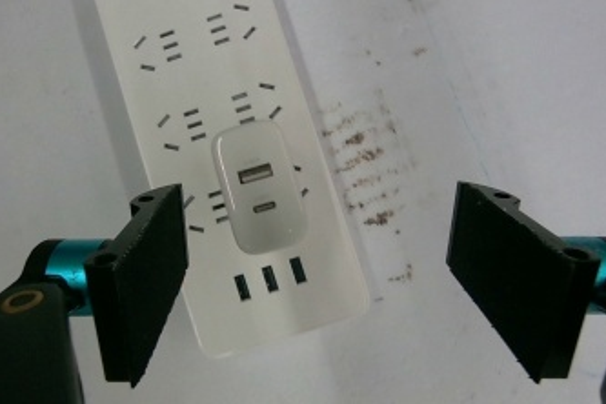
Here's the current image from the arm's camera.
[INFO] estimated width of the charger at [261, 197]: 1.3 in
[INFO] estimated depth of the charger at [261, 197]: 7.5 in
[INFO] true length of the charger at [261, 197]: 2.5 in
